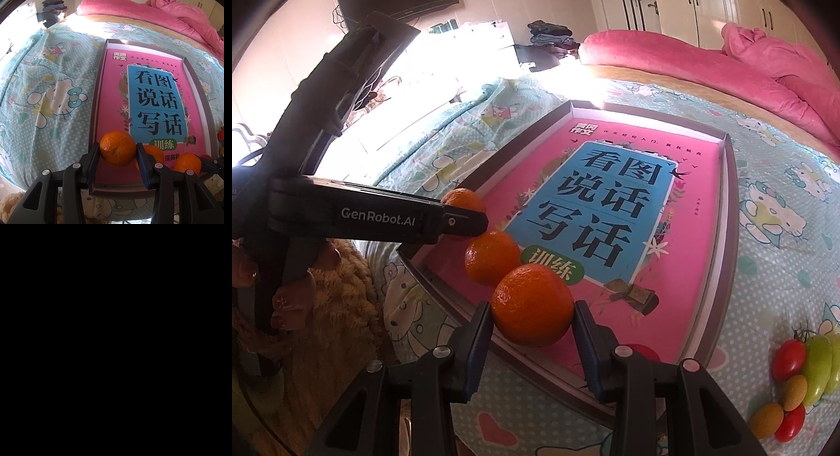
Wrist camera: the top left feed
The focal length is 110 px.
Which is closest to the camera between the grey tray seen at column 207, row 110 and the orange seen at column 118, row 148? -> the orange
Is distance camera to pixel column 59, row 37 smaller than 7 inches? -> no
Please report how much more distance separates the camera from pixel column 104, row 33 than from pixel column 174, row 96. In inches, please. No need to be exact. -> 4 inches
